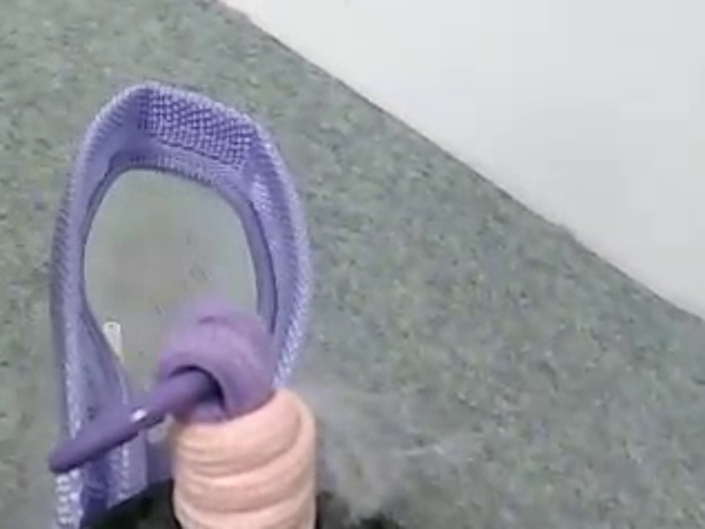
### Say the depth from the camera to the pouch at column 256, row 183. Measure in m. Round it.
0.20

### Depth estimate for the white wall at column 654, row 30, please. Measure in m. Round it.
0.48

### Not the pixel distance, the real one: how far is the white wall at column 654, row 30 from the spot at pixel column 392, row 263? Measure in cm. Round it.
16

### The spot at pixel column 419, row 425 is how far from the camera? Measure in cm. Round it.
44

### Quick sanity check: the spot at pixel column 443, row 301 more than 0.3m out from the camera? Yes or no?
yes

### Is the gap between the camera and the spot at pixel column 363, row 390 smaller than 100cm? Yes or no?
yes

